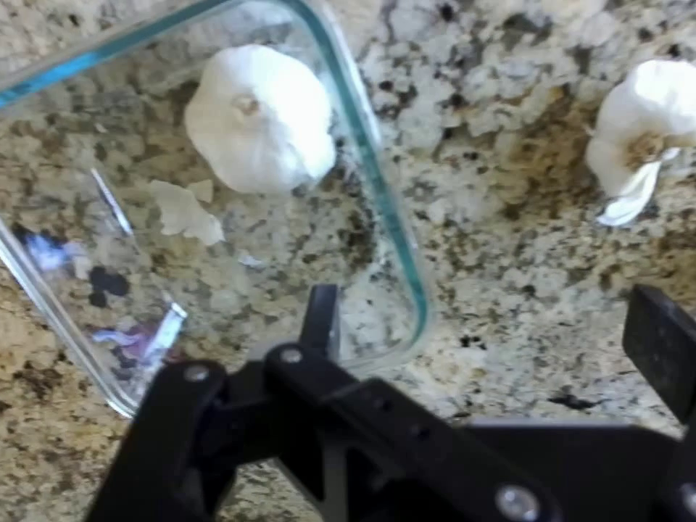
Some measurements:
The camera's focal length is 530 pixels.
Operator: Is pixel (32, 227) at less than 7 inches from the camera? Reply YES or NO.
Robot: NO
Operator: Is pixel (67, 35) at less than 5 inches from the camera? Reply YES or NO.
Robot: NO
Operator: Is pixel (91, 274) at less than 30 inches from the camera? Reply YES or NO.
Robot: YES
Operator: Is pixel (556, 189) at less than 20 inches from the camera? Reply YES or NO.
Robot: YES
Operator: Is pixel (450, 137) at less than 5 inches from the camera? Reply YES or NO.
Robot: NO
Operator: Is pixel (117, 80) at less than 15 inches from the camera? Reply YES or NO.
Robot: YES
